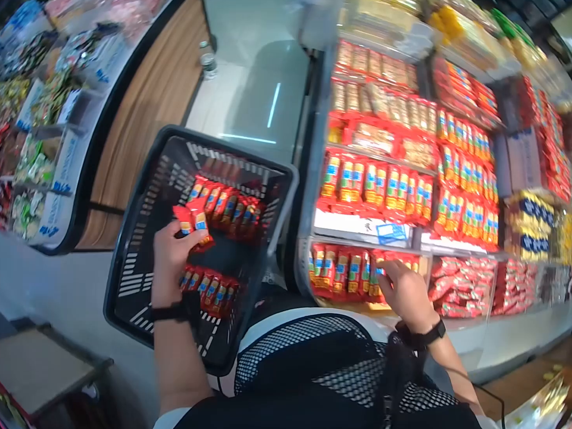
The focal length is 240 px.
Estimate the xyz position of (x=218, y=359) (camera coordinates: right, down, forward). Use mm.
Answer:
(-149, 309, 436)

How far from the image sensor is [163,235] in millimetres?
391

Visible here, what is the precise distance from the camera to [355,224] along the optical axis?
21.74 inches

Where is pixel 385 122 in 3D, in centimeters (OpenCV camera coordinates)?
(22.8, -21.6, 49.6)

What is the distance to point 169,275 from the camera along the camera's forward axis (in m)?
0.359

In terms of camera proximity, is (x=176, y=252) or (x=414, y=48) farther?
(x=414, y=48)

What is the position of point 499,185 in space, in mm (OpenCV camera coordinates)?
(665, -97, 530)

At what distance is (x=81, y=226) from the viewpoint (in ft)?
1.936

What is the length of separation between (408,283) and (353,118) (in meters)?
0.367

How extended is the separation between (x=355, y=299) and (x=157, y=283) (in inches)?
16.37

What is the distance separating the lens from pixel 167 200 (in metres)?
0.563

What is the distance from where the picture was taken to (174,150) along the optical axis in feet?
1.761

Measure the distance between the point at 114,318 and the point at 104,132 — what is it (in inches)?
23.68

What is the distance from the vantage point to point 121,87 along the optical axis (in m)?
0.633

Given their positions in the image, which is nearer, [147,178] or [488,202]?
[147,178]

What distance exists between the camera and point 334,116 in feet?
1.663

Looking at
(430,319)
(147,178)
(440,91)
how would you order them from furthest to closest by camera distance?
(440,91)
(147,178)
(430,319)

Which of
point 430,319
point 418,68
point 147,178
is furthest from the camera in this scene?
point 418,68

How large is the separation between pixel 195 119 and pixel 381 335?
1456 millimetres

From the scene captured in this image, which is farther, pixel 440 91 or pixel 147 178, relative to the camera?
pixel 440 91

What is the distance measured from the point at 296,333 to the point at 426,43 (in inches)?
32.25

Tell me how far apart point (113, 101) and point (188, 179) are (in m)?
0.453

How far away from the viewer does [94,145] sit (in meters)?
0.587
